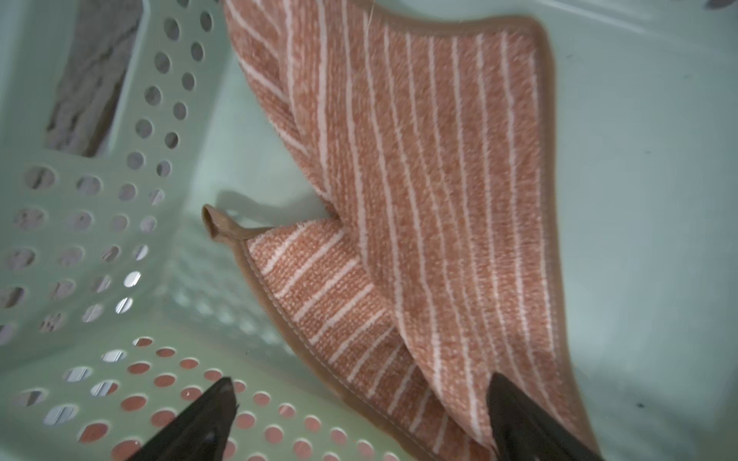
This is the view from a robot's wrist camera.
Prompt: For the log: distance between the square dishcloth at (x=418, y=179) and the spot at (x=236, y=431)?
Response: As the crow flies, the square dishcloth at (x=418, y=179) to the spot at (x=236, y=431) is 5.8 in.

Prompt: Depth to the mint-green basket at (x=100, y=247), please.
Response: The distance between the lens and the mint-green basket at (x=100, y=247) is 4.9 in.

Prompt: please estimate depth for the square dishcloth at (x=418, y=179)
Response: The square dishcloth at (x=418, y=179) is at a depth of 5.5 in.

